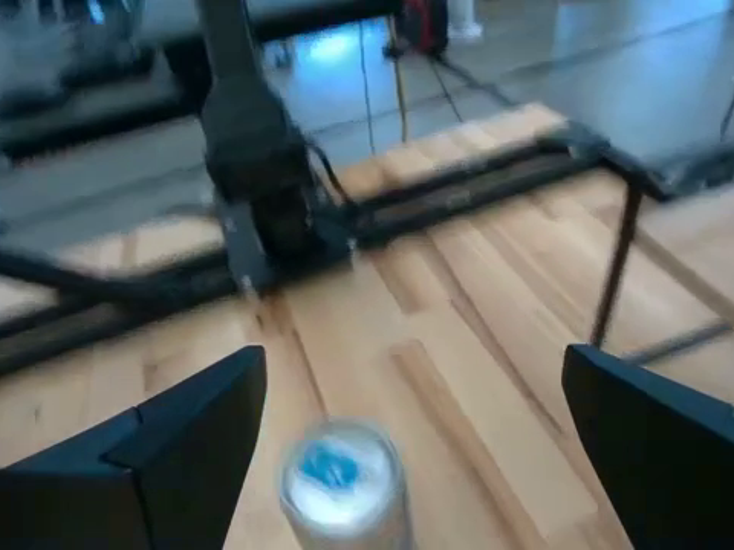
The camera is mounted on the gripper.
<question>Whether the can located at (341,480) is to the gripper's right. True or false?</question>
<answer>False</answer>
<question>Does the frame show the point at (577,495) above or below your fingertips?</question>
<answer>Below</answer>
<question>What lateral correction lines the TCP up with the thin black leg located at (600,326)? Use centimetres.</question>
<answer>Right 13.7 centimetres</answer>
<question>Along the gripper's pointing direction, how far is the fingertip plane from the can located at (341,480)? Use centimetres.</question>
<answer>Approximately 6.2 centimetres</answer>
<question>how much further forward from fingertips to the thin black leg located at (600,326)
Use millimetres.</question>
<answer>Approximately 198 millimetres</answer>
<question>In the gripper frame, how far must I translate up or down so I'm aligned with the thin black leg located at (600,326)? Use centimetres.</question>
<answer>Down 8.7 centimetres</answer>
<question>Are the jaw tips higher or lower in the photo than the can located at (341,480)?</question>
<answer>Higher</answer>
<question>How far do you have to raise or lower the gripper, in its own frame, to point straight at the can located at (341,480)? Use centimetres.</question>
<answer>Down 9.0 centimetres</answer>
